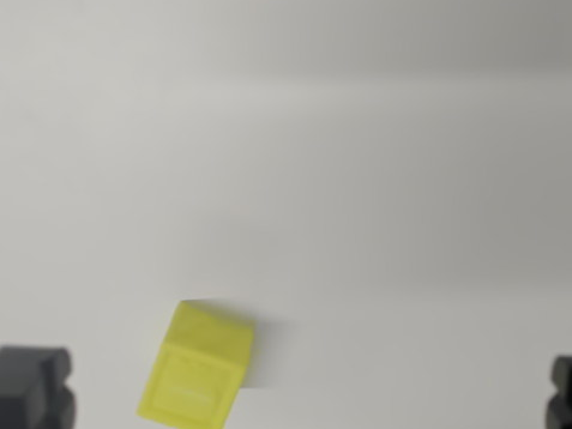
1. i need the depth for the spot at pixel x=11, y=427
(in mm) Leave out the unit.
91
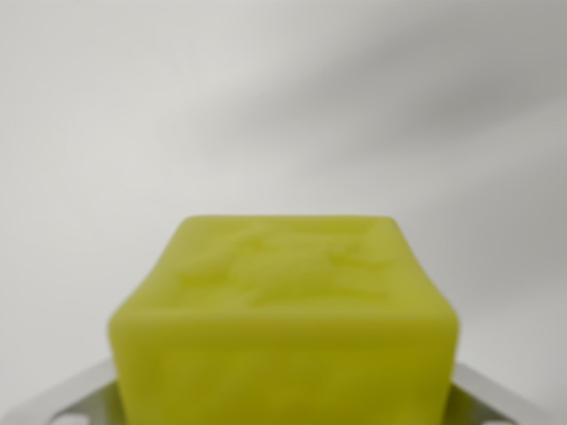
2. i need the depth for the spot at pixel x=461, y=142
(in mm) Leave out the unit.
339
